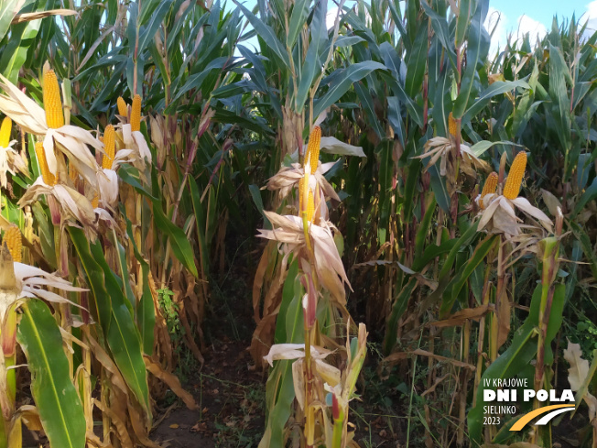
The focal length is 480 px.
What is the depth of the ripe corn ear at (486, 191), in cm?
169.5
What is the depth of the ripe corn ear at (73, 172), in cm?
135.1
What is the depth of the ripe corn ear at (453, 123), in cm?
196.3
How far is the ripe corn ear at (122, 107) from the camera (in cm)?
197.9
